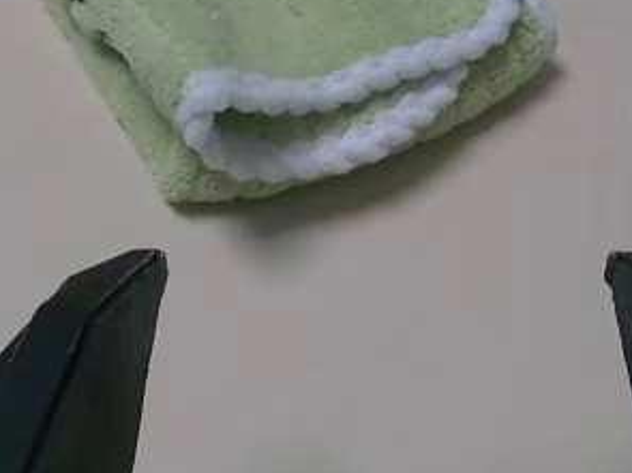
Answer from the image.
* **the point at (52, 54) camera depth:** 9.7 inches.
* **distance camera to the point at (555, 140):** 9.3 inches.
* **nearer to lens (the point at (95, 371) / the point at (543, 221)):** The point at (95, 371).
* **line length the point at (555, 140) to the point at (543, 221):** 1.2 inches.
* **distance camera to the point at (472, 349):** 7.5 inches.
